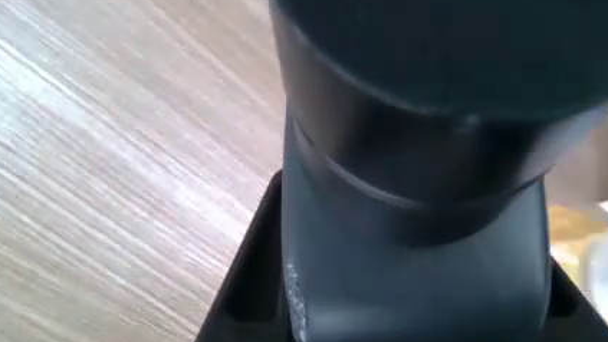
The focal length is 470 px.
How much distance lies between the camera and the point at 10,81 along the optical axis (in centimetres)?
26.9

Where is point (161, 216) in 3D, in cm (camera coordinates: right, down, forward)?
(-8.2, 2.7, 27.7)

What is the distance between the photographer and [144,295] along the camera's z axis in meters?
0.26

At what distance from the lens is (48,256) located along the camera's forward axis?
25.1 centimetres

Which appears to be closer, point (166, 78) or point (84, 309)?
point (84, 309)

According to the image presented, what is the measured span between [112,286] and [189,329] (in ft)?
0.16

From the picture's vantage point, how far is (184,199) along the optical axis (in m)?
0.28

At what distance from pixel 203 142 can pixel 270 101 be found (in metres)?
0.06

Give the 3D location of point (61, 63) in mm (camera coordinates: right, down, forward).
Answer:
(-138, -61, 282)

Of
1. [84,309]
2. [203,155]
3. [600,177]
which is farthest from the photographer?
[600,177]

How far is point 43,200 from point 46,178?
0.47 inches

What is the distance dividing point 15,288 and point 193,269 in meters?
0.09

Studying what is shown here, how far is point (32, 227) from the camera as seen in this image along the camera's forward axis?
25.2cm

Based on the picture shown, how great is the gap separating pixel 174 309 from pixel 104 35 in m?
0.17

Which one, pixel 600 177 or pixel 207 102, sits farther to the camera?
pixel 600 177

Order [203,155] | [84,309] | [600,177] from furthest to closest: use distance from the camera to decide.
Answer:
1. [600,177]
2. [203,155]
3. [84,309]

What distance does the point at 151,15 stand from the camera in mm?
311

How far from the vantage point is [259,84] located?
325 millimetres

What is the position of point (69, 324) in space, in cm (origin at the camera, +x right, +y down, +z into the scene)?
(-12.1, 8.0, 24.5)

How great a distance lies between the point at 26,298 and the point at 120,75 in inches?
5.33

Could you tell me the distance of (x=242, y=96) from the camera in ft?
1.04

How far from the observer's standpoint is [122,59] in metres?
0.30

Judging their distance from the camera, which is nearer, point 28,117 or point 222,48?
point 28,117
